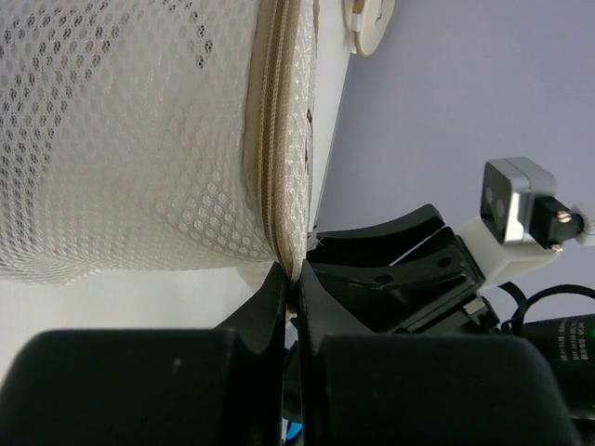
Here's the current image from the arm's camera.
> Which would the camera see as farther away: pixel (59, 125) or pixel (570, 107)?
pixel (570, 107)
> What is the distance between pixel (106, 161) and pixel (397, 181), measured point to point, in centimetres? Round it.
about 59 cm
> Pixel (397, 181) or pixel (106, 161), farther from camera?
pixel (397, 181)
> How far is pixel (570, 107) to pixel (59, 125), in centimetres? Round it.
about 65 cm
